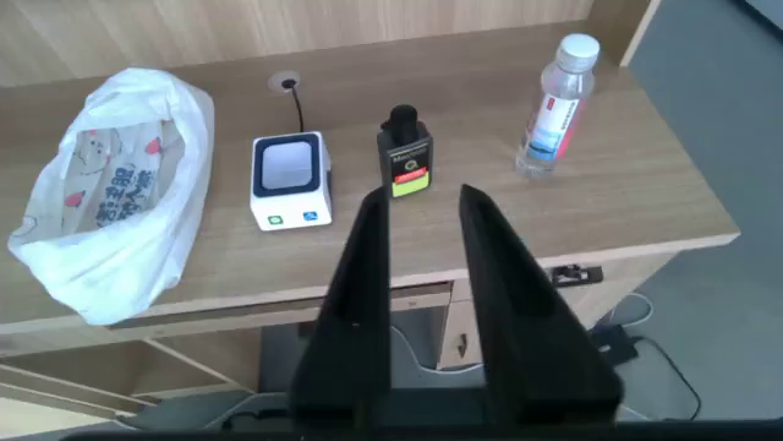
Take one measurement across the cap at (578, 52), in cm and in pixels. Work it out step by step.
True size ≈ 3.8 cm
Edges: (559, 46), (596, 58)
Apparent size = sqrt((596 - 559)^2 + (58 - 46)^2) = 39 px
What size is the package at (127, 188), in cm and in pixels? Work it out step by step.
True size ≈ 31.7 cm
Edges: (69, 306), (182, 81)
Apparent size = sqrt((182 - 69)^2 + (306 - 81)^2) = 252 px
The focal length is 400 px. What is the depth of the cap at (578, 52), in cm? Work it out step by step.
Distance from the camera = focal length * true size / apparent size = 400 * 3.8 / 39 = 39.0 cm
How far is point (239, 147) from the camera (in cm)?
62.6
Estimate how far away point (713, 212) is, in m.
0.53
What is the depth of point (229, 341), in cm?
100.8
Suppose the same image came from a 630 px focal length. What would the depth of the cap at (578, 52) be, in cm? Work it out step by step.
Distance from the camera = focal length * true size / apparent size = 630 * 3.8 / 39 = 61.4 cm
